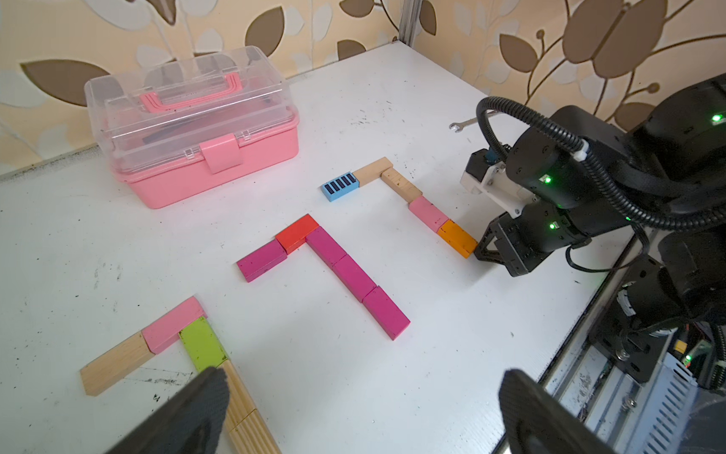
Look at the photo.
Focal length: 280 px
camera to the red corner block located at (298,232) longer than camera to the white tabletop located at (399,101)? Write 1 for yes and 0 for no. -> 0
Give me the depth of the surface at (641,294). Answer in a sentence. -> The surface at (641,294) sits 36.4 cm from the camera.
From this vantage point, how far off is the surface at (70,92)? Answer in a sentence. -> The range from the camera to the surface at (70,92) is 45.7 cm.
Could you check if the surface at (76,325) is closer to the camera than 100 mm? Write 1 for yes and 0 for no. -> 0
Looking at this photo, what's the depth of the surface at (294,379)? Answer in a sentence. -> Measured from the camera, the surface at (294,379) is 31.8 cm away.
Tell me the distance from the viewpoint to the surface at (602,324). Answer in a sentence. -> The depth of the surface at (602,324) is 36.6 cm.
